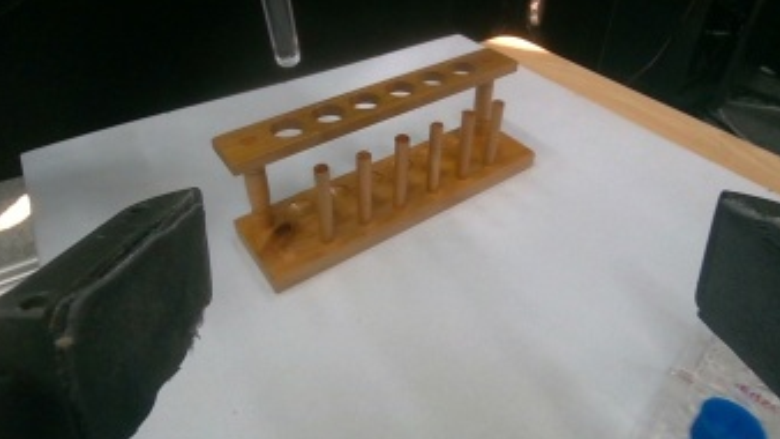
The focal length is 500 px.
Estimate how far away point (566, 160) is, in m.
0.439
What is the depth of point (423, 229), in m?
0.369
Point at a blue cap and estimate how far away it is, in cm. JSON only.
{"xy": [725, 428], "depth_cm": 23.3}
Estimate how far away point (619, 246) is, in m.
0.357
